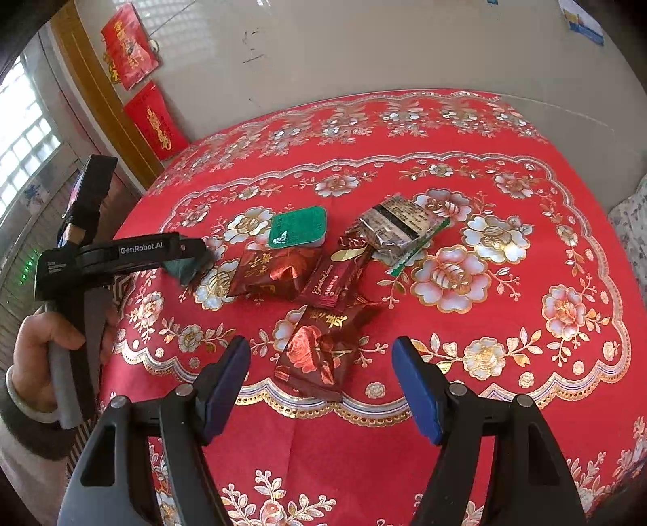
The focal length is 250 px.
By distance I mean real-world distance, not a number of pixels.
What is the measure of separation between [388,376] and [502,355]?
0.261ft

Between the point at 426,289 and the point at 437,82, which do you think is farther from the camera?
the point at 437,82

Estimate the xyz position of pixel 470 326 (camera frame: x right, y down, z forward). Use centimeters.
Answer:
(10.0, 3.6, 14.3)

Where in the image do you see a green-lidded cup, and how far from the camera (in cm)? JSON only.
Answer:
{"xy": [297, 229], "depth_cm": 21.3}

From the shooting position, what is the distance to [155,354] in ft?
0.657

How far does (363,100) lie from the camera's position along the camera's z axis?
16.17 inches

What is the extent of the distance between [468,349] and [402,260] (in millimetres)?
78

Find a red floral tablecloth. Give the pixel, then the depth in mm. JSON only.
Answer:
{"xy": [506, 364], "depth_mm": 120}

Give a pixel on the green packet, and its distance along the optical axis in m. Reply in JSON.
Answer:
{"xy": [186, 269], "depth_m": 0.237}

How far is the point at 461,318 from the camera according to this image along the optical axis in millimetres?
148

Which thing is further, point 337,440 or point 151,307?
point 151,307

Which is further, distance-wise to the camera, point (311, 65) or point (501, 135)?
point (311, 65)

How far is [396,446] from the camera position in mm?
116

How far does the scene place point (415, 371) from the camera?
84 millimetres

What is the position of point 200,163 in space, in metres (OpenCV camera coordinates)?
(-0.252, -0.230, 0.444)

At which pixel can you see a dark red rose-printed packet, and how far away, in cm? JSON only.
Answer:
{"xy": [320, 356], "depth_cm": 14.1}

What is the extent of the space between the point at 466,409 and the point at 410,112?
0.429 meters

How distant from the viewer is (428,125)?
0.975 feet

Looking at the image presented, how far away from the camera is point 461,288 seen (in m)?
0.159

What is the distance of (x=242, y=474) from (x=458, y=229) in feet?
0.835

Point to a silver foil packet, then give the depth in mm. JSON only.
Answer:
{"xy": [398, 227], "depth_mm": 177}

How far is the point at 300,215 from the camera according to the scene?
8.78 inches
